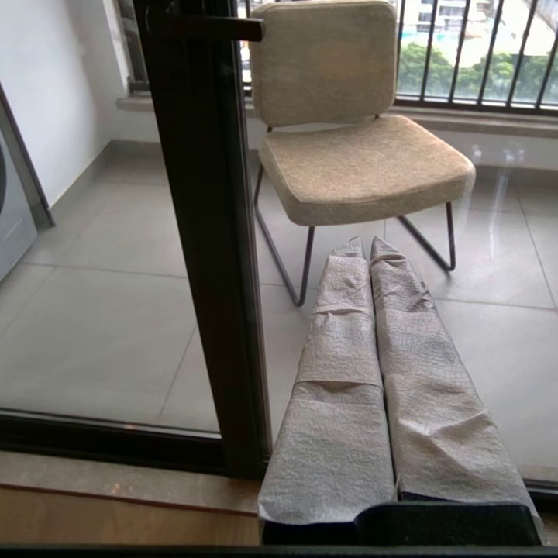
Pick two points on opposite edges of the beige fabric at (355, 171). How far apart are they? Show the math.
Actual size ≈ 62.6 cm
Opposite edges: (274, 183), (463, 156)
Apparent size = √((463 − 274)² + (183 − 156)²) = 191 px
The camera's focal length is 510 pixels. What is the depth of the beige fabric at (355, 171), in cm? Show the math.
Depth = focal length × actual size ÷ apparent size = 510 × 62.6 ÷ 191 = 167.2 cm
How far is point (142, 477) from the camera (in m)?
1.244
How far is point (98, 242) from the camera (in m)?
1.904
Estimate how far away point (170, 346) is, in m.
1.585
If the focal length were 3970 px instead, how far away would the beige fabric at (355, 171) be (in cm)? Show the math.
Depth = focal length × actual size ÷ apparent size = 3970 × 62.6 ÷ 191 = 1301.2 cm
